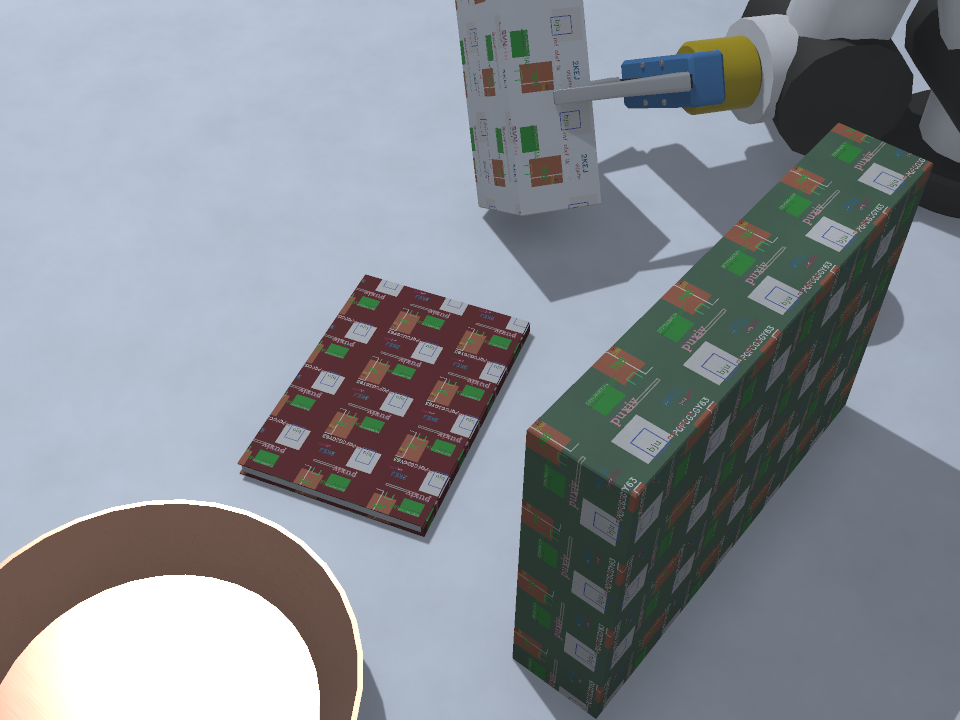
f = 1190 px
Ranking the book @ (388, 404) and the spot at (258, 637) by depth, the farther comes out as the book @ (388, 404).
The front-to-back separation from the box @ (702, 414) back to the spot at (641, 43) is 59 centimeters.
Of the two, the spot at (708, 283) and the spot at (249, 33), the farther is the spot at (249, 33).
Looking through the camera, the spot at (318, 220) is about 96 centimeters away.
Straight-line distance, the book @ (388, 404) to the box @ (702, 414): 31 centimeters.
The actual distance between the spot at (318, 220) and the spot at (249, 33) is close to 29 centimeters.
